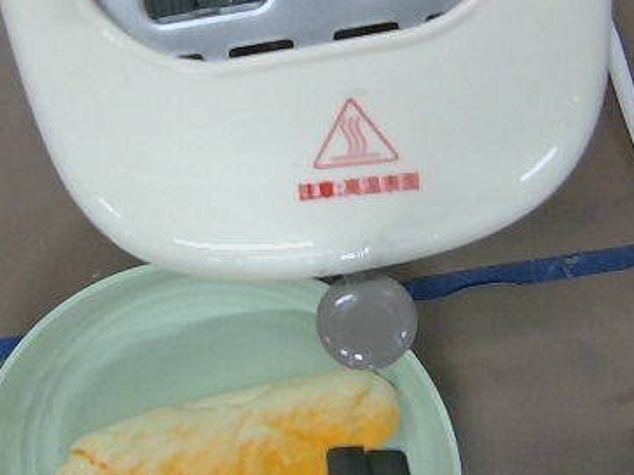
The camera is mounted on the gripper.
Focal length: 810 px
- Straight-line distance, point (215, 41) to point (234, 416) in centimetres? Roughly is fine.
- around 19 cm
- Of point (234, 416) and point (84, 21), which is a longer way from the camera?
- point (234, 416)
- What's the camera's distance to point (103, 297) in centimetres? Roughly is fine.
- around 32 cm
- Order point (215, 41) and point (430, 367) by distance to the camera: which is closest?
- point (215, 41)
